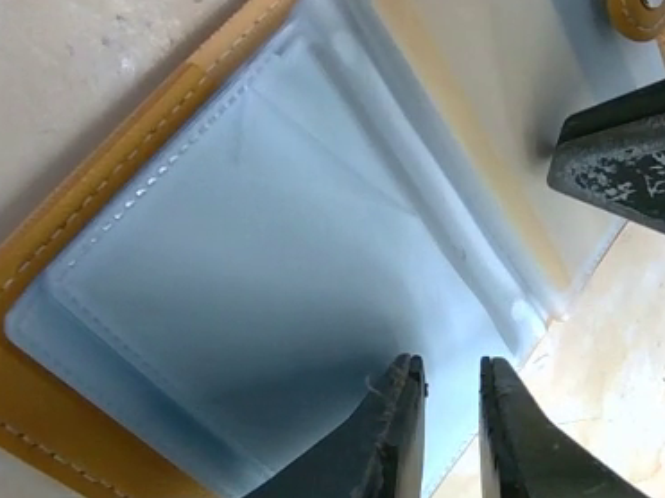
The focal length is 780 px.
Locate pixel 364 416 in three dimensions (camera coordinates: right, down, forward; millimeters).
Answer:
(5, 24, 110)

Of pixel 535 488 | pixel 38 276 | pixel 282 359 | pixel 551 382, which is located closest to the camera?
pixel 535 488

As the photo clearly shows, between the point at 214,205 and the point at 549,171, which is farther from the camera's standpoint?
the point at 549,171

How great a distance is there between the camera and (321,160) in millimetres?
132

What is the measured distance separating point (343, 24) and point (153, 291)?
0.173 feet

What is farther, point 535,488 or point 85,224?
point 85,224

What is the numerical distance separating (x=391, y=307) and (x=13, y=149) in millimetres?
68

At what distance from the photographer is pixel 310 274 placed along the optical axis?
135mm

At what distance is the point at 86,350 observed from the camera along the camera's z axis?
0.381ft

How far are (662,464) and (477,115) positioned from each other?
0.481ft

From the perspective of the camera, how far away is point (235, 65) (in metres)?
0.125

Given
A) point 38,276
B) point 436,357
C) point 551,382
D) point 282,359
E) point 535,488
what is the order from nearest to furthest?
point 535,488 → point 38,276 → point 282,359 → point 436,357 → point 551,382

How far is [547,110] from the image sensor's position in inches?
6.24

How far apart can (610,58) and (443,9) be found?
5.1cm

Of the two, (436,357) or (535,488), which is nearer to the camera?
(535,488)

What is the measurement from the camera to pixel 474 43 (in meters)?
0.144

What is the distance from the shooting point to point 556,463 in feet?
0.291

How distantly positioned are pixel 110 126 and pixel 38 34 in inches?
0.60

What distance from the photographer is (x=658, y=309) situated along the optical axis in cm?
21.2

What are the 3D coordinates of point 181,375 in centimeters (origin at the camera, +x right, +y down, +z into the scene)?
(-2.3, 2.0, 12.5)

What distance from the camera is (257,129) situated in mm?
125

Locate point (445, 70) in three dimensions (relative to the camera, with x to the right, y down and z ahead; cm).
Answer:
(2.1, -3.3, 14.2)
